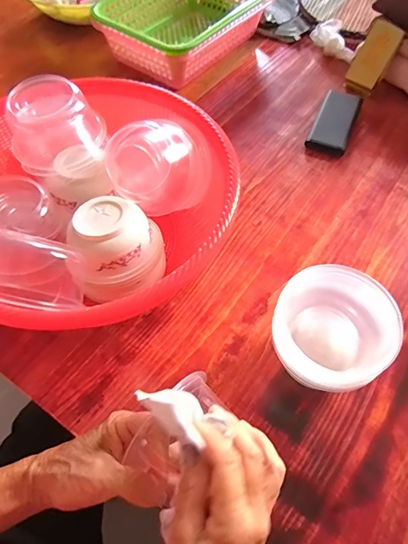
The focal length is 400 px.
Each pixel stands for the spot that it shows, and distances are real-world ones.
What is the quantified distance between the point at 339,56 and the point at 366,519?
2.504ft

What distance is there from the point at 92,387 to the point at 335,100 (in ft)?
1.962

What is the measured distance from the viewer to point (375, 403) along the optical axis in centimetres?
43.1

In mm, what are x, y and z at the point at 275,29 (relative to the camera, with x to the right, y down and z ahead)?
(147, -497, 809)

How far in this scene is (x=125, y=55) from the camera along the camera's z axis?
726 mm

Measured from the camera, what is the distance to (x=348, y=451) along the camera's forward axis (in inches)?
16.09

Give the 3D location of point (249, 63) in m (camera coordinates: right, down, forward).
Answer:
(0.089, -0.404, 0.767)

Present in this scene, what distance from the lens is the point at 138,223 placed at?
0.449 meters

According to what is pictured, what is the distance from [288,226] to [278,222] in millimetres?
15

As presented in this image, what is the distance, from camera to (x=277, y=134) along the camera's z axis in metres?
0.656

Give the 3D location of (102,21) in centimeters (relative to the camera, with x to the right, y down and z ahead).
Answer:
(-17.7, -43.6, 69.3)

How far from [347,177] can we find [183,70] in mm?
330

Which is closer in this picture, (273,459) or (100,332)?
(273,459)

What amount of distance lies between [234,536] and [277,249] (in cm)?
35.2

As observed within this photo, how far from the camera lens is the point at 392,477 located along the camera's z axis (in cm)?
39.5

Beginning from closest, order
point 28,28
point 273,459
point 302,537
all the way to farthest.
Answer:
1. point 273,459
2. point 302,537
3. point 28,28

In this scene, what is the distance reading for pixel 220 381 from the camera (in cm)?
44.5

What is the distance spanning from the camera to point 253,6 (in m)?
0.713

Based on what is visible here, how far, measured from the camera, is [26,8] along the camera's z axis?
0.870 metres

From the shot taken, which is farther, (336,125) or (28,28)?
(28,28)

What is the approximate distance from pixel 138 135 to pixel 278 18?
1.764 ft

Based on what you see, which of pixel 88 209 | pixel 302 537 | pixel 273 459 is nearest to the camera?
pixel 273 459

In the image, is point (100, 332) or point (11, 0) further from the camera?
point (11, 0)
